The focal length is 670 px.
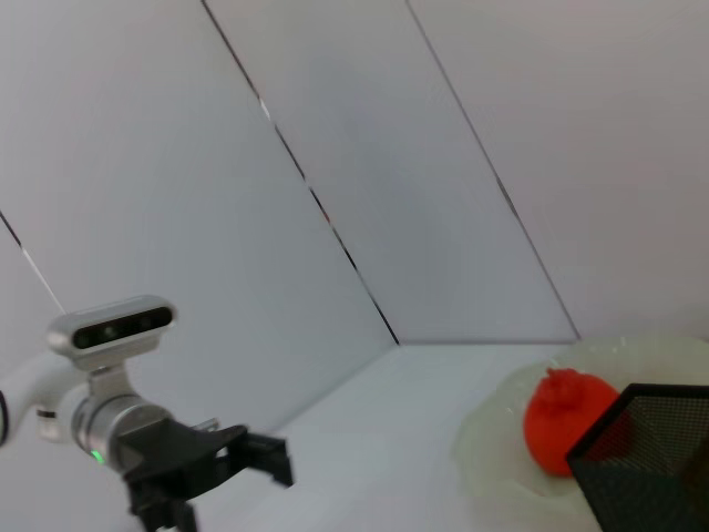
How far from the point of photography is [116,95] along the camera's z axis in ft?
3.161

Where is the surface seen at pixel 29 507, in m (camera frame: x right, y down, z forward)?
(-0.432, 0.312, 0.880)

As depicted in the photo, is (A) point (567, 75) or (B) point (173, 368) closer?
(A) point (567, 75)

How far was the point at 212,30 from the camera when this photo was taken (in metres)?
1.030

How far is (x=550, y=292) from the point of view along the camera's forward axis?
2.517 feet

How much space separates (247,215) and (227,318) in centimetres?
16.1

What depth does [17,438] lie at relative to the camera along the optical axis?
880 millimetres

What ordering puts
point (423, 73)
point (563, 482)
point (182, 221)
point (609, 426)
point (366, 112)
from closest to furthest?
point (609, 426) < point (563, 482) < point (423, 73) < point (366, 112) < point (182, 221)

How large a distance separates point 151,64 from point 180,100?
6.2cm

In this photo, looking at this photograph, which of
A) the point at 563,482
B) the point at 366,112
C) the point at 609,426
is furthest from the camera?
the point at 366,112

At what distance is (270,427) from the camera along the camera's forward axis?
1027 mm

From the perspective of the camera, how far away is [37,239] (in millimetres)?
906

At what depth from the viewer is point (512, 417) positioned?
60.8cm

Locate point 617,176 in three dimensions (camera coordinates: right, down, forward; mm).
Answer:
(232, -83, 614)

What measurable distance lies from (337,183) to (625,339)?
51.7 centimetres

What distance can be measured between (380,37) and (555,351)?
1.364 ft

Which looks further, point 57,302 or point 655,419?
point 57,302

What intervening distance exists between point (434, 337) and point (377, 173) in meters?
0.275

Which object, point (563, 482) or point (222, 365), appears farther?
point (222, 365)

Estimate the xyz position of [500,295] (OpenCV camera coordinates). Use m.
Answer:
(0.173, 0.035, 0.839)

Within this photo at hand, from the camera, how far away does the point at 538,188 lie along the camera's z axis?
2.277 feet

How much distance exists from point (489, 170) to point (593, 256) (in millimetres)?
145

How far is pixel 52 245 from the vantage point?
913mm
